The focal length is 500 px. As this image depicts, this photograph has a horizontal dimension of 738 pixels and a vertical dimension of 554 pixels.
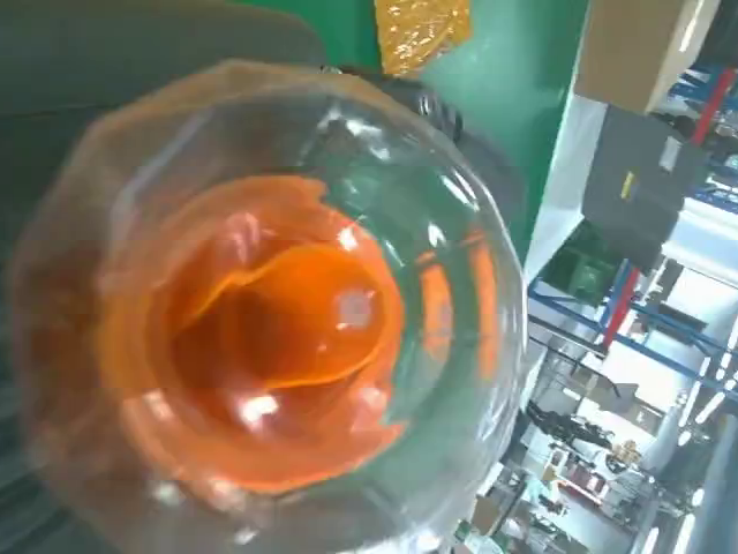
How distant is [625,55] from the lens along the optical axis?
654mm

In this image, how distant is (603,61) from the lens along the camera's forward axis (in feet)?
2.22

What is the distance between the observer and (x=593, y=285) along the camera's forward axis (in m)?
2.29

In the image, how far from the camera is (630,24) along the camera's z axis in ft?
2.06

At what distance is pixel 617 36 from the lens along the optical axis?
64.5 cm

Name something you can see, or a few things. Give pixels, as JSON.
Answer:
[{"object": "clear cap", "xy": [268, 335]}]

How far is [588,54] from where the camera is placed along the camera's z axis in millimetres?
683
